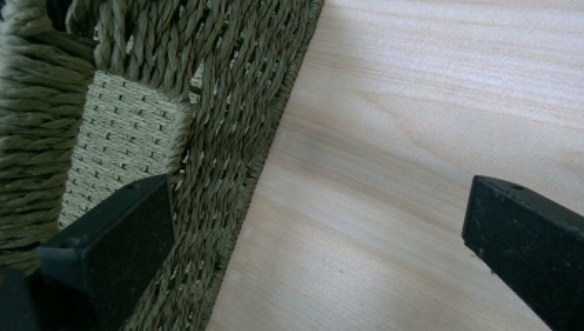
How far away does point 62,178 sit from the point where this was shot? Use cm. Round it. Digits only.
8
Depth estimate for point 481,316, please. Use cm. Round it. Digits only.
13
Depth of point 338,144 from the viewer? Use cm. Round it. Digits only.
16
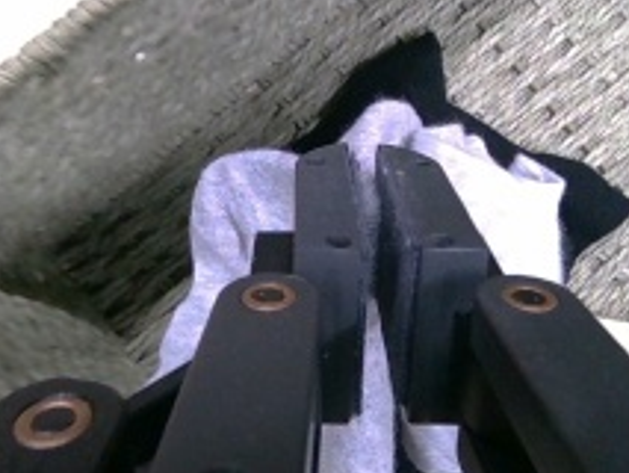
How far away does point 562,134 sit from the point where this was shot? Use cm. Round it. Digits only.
25
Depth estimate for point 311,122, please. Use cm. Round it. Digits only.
24
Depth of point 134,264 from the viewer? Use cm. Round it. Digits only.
24
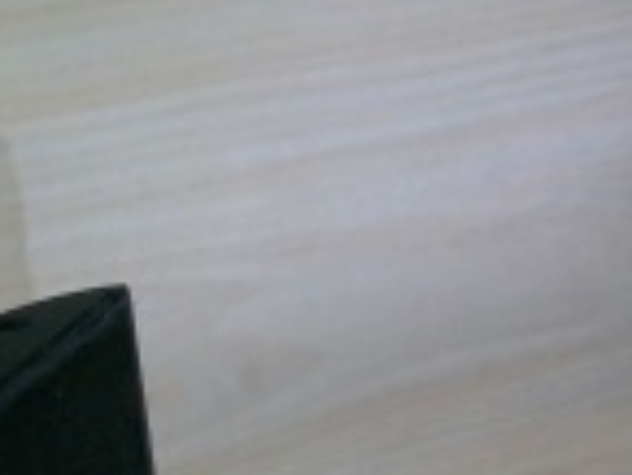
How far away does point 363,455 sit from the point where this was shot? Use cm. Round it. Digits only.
24
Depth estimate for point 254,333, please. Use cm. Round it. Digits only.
25
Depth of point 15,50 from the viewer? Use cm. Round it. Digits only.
29
